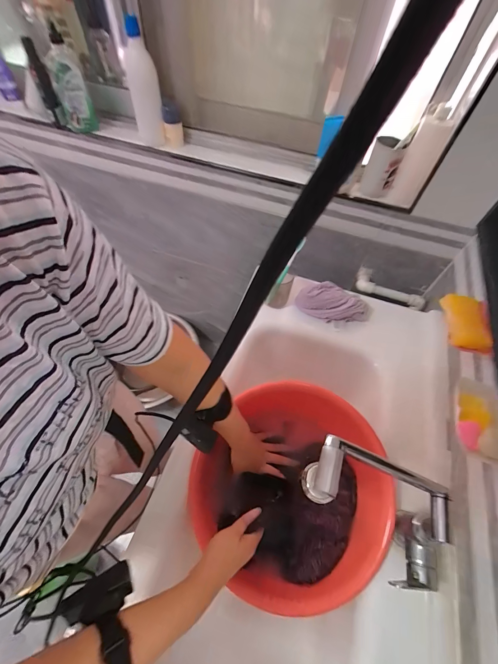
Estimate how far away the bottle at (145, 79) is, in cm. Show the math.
Endpoints: (131, 14), (154, 147)
True size ≈ 36.8 cm
Size in pixels = √((154 − 131)² + (147 − 14)²) = 135 px
Focal length ≈ 290 px
Depth = focal length × true size ÷ size in pixels = 290 × 36.8 ÷ 135 = 79.1 cm
